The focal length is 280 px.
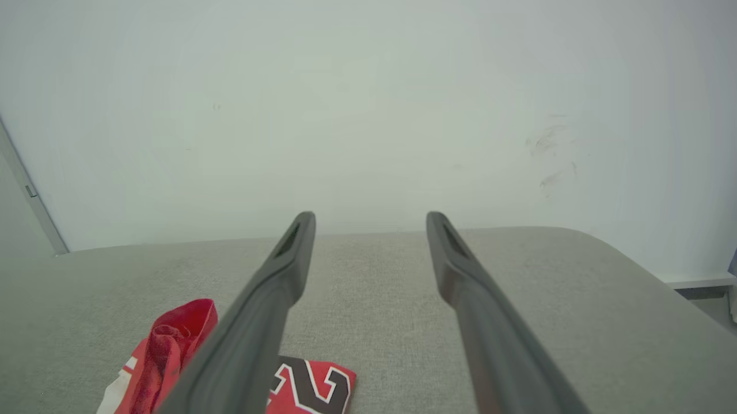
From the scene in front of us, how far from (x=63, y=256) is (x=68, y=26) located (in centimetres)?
54.2

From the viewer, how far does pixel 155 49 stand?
62.7 centimetres

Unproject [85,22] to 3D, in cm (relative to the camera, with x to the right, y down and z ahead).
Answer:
(-65.9, -42.3, 61.9)

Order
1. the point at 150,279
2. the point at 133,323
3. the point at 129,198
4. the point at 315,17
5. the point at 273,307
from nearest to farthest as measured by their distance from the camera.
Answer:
the point at 273,307 → the point at 133,323 → the point at 150,279 → the point at 315,17 → the point at 129,198

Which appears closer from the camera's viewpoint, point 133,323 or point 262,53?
point 133,323

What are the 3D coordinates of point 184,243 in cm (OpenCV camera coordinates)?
(-36.7, 8.2, 56.2)

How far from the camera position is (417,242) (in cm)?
47.2

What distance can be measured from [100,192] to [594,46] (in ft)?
4.174

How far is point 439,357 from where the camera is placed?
0.259m

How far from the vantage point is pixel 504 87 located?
58.2 centimetres

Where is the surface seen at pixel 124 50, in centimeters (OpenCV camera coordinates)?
(-56.6, -35.7, 63.4)

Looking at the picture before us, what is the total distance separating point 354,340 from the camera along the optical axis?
282 mm

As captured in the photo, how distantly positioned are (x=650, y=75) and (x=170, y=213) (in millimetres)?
1184

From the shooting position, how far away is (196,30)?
1.979 ft

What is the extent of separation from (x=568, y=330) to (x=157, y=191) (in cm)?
92.8

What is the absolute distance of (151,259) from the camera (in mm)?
503

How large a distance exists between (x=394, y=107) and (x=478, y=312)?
1.966 feet

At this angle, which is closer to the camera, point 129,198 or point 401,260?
point 401,260

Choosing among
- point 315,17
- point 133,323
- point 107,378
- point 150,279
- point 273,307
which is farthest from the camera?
point 315,17

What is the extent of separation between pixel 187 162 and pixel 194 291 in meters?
0.460

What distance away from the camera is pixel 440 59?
22.67 inches

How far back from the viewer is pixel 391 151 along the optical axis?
654 millimetres

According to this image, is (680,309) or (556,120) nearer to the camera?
(680,309)
